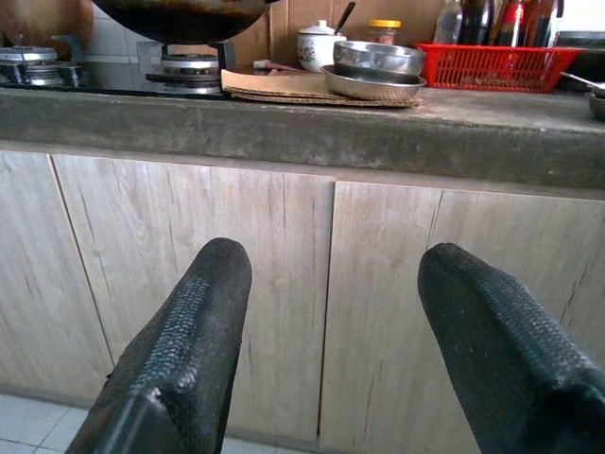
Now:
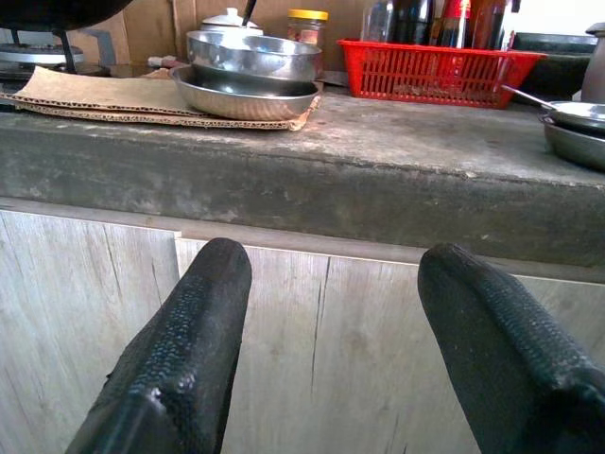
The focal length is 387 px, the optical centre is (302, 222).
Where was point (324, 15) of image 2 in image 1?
[398, 23]
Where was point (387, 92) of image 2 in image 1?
[455, 82]
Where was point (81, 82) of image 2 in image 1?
[251, 79]
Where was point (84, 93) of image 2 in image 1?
[258, 86]
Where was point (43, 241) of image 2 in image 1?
[236, 188]
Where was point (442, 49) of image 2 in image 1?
[500, 48]
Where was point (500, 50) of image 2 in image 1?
[547, 47]
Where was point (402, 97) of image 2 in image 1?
[467, 87]
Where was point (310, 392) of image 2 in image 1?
[416, 297]
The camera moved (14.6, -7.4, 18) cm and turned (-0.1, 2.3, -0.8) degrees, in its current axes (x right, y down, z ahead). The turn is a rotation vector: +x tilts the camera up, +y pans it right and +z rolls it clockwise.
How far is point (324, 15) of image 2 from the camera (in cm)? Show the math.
Match in image 1: (398, 23)
Lens distortion: small
With the camera's turn undone = (398, 23) rotated by (0.1, -2.3, 0.8) degrees = (384, 25)
Disparity in x = 384 - 324 = 60 px
Pixels from centre = 384 - 302 = 82 px
Depth = (focal length * move right - pixels from centre * move ahead) / disparity = (387 * 14.6 - 82 * 18) / 60 = (5650.2 - 1476) / 60 = 4174.2 / 60 = 69.6 cm
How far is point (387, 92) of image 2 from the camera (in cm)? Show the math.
Match in image 1: (455, 82)
Lens distortion: small
With the camera's turn undone = (455, 82) rotated by (0.1, -2.3, 0.8) degrees = (439, 85)
Disparity in x = 439 - 387 = 52 px
Pixels from centre = 439 - 302 = 137 px
Depth = (focal length * move right - pixels from centre * move ahead) / disparity = (387 * 14.6 - 137 * 18) / 52 = (5650.2 - 2466) / 52 = 3184.2 / 52 = 61.2 cm
